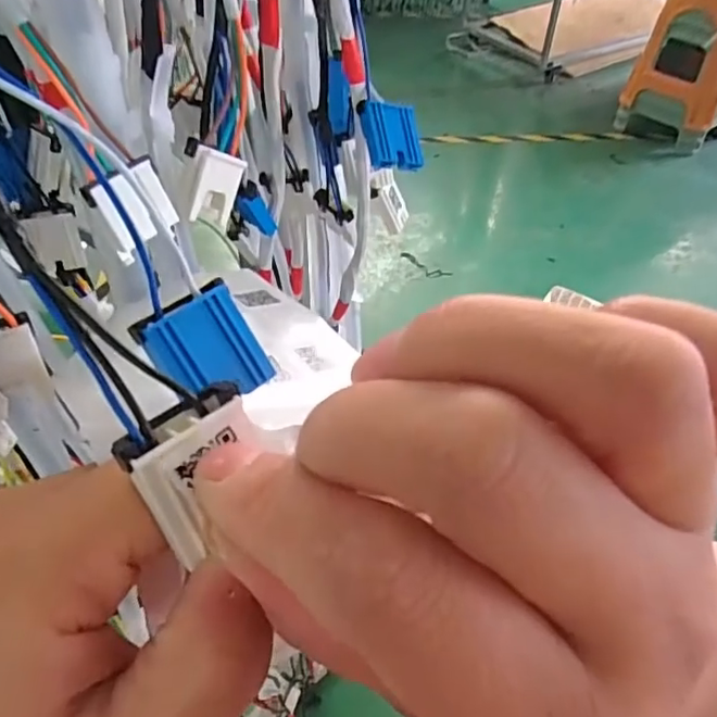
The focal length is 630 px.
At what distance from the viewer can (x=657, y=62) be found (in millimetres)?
2277

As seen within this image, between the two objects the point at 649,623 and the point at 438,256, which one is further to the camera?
the point at 438,256

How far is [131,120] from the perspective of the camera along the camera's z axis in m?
0.20

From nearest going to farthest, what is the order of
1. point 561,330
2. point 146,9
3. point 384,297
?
point 561,330 < point 146,9 < point 384,297

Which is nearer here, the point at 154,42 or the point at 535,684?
the point at 535,684

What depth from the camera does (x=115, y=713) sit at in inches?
4.34

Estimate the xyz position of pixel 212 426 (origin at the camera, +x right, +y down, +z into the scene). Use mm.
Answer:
(-27, 13, 115)

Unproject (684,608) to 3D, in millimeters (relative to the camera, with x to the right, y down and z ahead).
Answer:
(46, 35, 88)

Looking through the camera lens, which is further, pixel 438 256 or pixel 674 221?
pixel 674 221

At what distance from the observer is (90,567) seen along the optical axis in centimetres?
10.8

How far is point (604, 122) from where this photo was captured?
2544mm

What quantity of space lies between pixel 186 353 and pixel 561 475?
3.63 inches

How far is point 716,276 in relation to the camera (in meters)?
1.83

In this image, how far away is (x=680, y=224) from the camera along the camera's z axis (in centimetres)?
213.2

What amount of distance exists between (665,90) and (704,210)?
1.496ft

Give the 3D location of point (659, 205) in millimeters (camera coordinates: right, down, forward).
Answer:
(1031, -522, 2140)

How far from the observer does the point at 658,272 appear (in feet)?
6.00

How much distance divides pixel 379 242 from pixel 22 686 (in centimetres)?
191.3

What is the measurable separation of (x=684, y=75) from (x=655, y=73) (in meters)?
0.12

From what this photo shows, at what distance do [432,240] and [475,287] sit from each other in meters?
0.28

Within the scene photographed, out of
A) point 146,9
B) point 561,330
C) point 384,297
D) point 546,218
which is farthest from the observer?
point 546,218

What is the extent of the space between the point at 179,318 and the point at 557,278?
1808 millimetres

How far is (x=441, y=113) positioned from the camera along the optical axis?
8.883 feet
